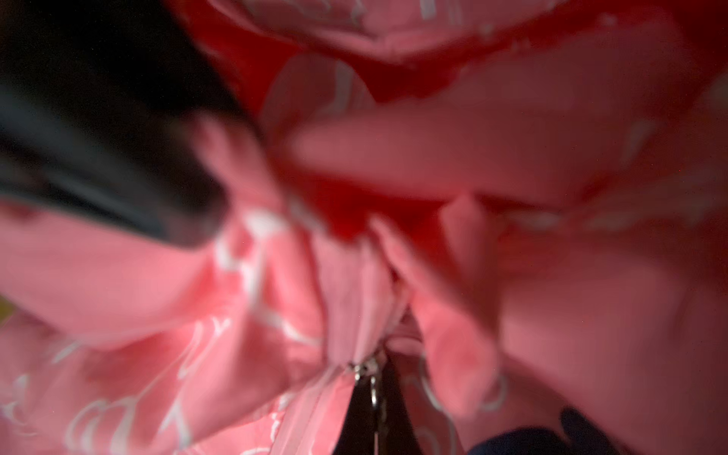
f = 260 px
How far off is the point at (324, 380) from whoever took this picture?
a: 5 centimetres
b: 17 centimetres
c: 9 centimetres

c

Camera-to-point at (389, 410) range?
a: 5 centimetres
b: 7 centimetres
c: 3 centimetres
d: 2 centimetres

b

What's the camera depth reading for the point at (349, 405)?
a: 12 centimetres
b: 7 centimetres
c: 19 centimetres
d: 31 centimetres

b

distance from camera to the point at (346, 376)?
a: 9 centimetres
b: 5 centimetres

a

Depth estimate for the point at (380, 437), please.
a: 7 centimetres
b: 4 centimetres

a

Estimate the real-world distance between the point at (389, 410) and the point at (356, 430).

1 centimetre

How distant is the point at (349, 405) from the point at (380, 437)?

1 centimetre

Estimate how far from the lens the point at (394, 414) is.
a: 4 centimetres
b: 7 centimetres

b

